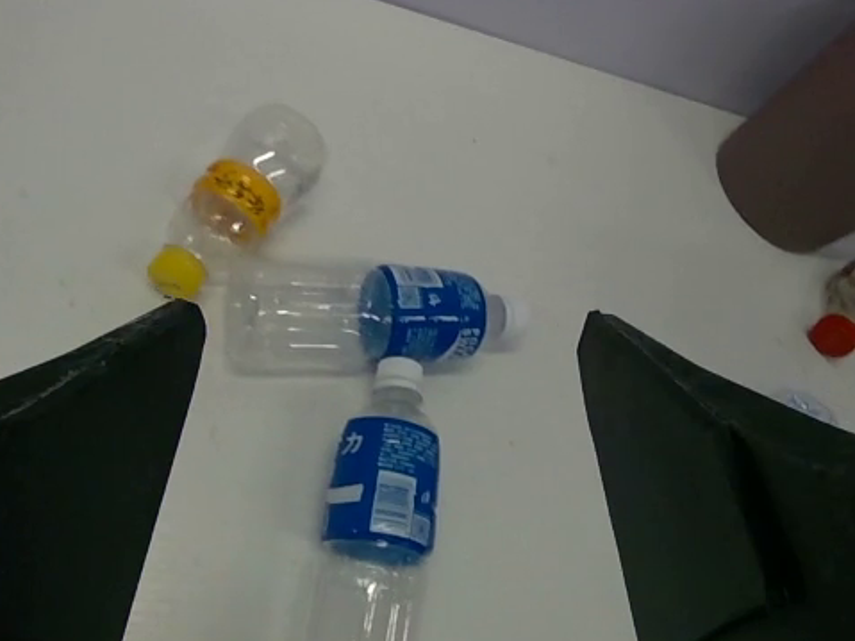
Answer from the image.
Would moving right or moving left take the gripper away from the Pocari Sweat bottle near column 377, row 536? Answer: right
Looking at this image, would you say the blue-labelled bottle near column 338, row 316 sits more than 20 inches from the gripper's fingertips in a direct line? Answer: no
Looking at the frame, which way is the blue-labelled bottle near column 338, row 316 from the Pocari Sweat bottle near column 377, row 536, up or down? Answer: up
